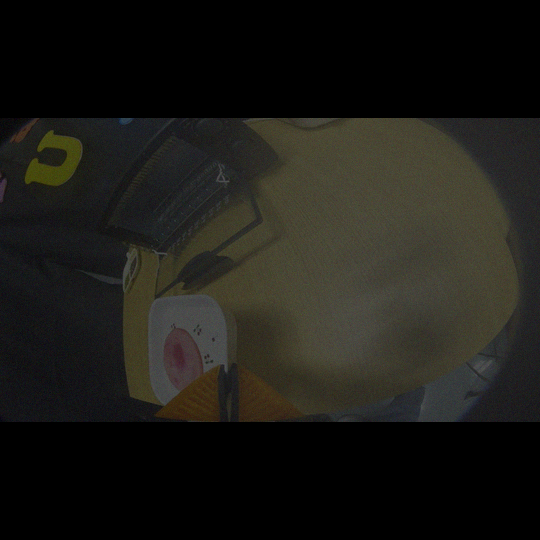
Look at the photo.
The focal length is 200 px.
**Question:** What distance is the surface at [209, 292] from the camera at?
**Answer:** 0.30m

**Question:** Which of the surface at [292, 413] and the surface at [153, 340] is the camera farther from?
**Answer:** the surface at [153, 340]

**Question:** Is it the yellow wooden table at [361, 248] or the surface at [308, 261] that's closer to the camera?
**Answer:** the yellow wooden table at [361, 248]

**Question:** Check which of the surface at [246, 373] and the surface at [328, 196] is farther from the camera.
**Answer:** the surface at [328, 196]

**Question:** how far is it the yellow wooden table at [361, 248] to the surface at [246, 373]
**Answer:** 0.17m

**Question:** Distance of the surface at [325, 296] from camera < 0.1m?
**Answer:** no

